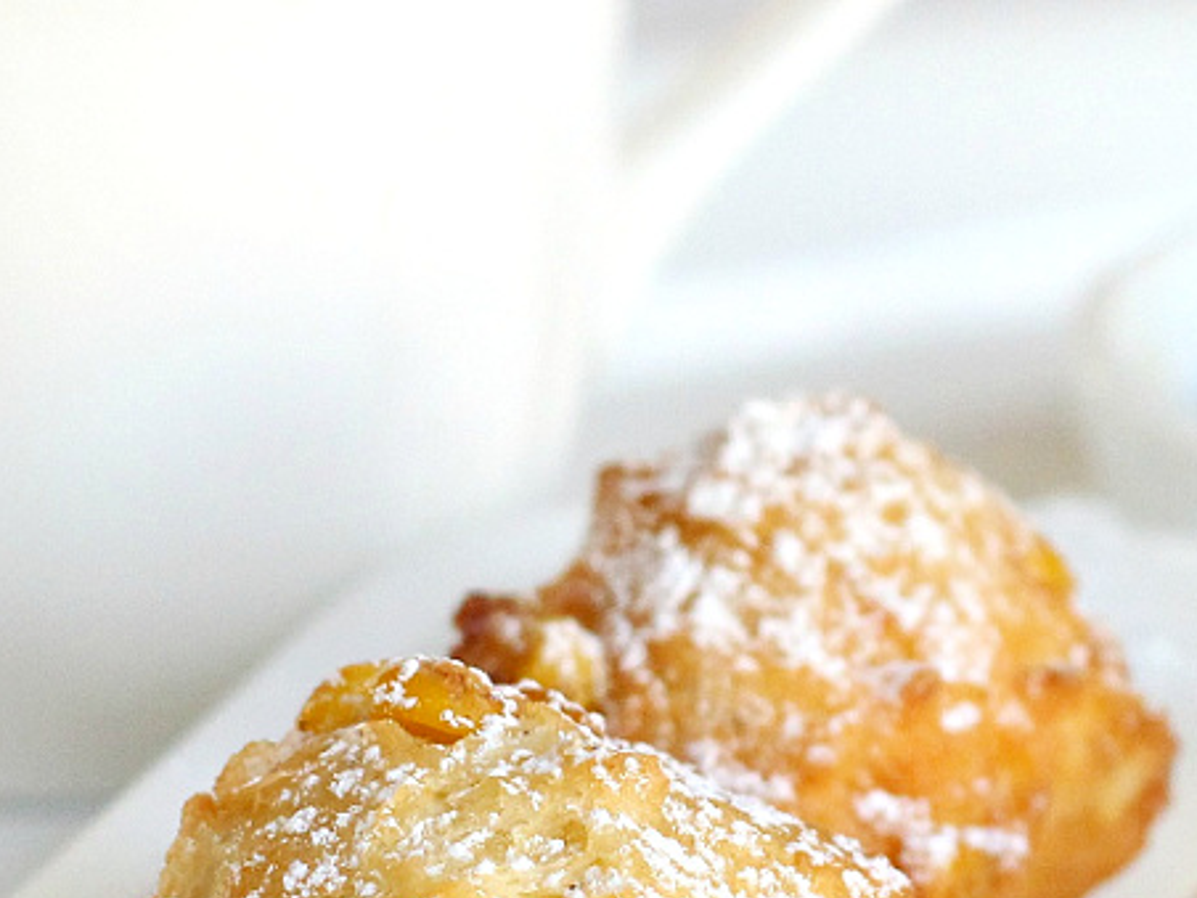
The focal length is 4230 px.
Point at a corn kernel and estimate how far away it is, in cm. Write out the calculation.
Location: (401, 700)
Edge pixels: (303, 705), (496, 698)
Span in pixels = √((496 − 303)² + (705 − 698)²) = 193 px
Physical span ≈ 1.2 cm
Distance from the camera = focal length × physical span ÷ span in pixels = 4230 × 1.2 ÷ 193 = 26.3 cm
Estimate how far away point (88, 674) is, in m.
0.311
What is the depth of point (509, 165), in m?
0.312
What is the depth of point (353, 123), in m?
0.299
